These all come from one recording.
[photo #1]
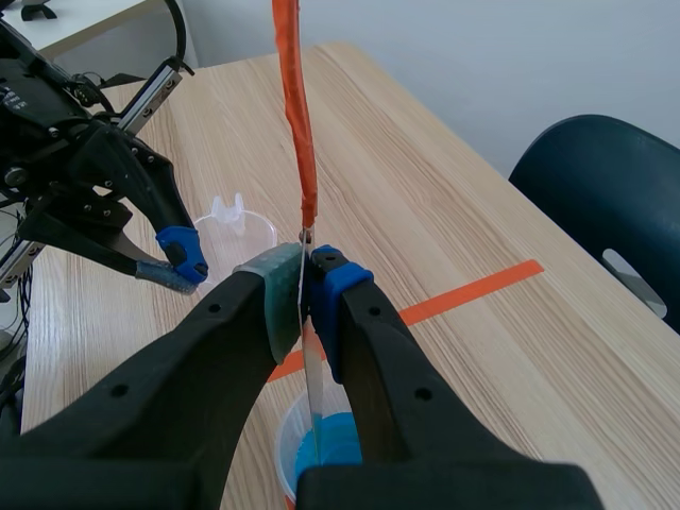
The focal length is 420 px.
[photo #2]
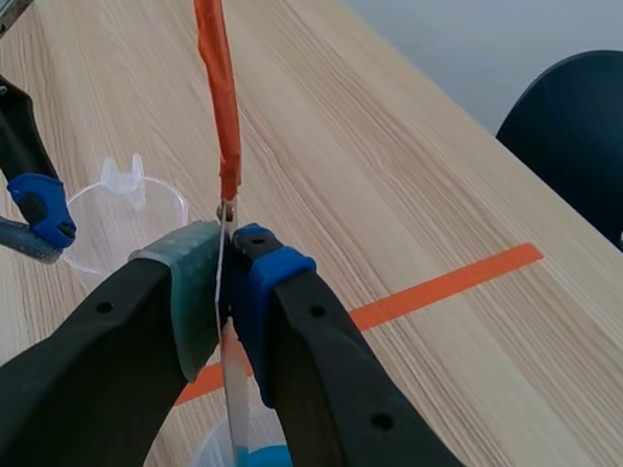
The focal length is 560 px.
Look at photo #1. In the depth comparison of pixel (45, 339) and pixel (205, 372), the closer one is pixel (205, 372).
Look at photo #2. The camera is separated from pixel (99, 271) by 41.3 cm.
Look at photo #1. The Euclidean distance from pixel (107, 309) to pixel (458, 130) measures 99.1 cm.
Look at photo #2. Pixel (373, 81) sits 64.1 cm from the camera.
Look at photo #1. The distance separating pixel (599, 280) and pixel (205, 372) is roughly 48.1 cm.
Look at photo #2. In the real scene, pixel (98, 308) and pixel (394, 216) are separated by 43.3 cm, point to point.
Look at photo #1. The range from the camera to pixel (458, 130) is 115.3 cm.
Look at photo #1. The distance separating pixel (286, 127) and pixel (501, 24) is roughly 59.4 cm.
